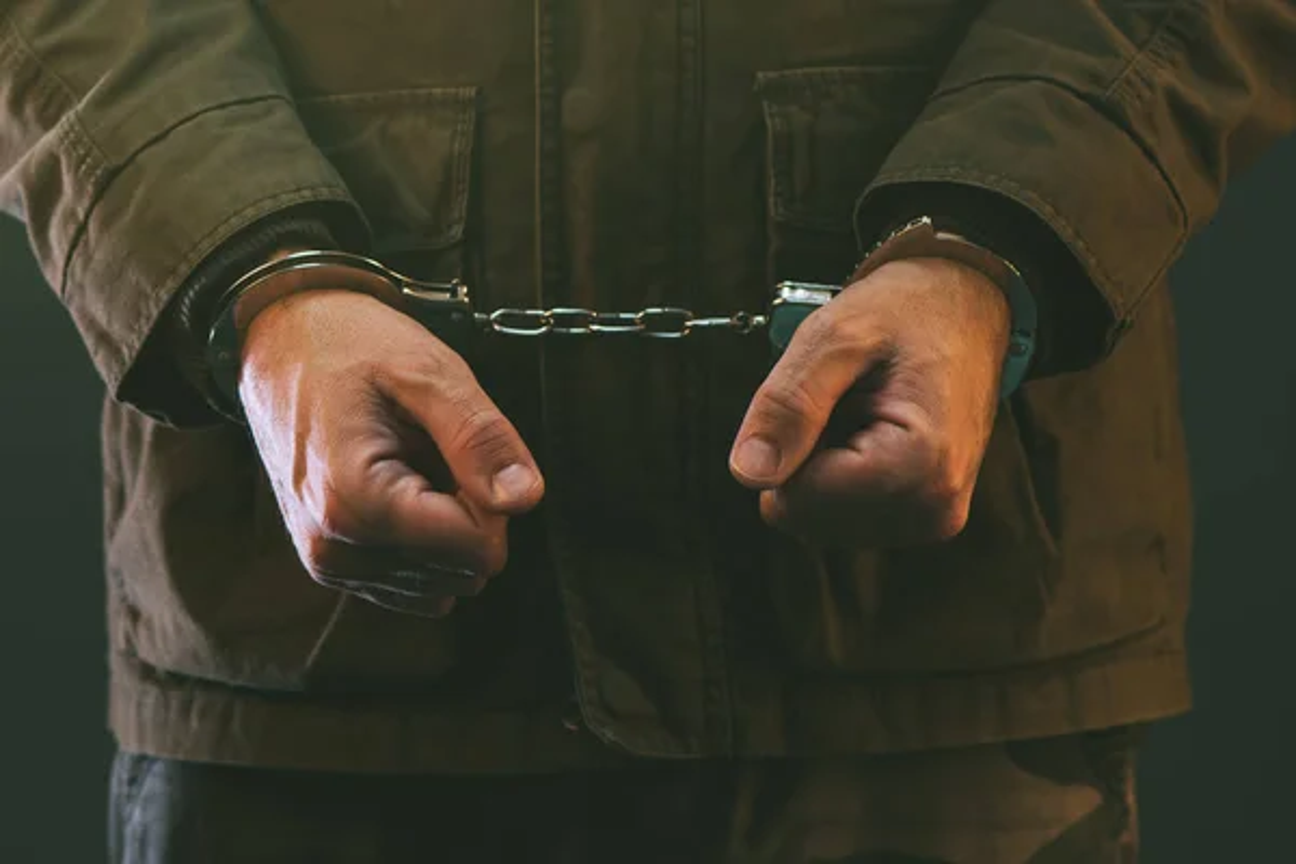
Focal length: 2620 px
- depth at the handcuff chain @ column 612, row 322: 34.2 in
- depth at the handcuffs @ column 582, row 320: 34.2 in
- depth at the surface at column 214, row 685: 36.2 in
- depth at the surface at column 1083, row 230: 33.7 in
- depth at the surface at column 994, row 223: 33.9 in
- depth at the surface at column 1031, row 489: 35.8 in
